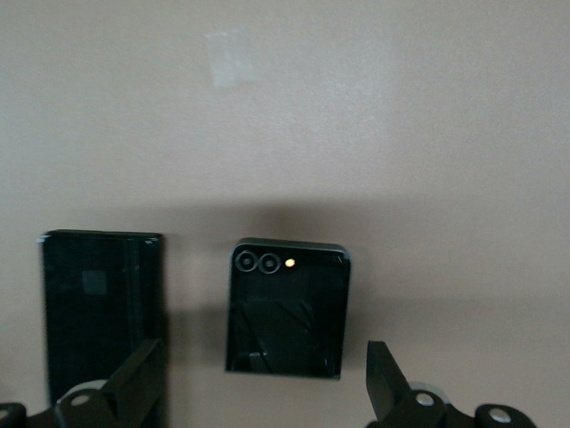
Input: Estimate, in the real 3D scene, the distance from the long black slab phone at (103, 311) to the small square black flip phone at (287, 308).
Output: 11.3cm
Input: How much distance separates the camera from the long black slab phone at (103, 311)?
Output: 21.0cm
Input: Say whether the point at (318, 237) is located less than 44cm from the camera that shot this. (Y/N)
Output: Y
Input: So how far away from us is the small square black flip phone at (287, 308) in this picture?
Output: 20.2cm
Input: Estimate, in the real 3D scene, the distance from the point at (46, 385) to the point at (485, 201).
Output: 29.9cm
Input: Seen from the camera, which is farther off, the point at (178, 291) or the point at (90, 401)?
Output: the point at (178, 291)
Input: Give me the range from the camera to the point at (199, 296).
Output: 22.0cm
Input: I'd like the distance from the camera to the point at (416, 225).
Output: 21.2cm
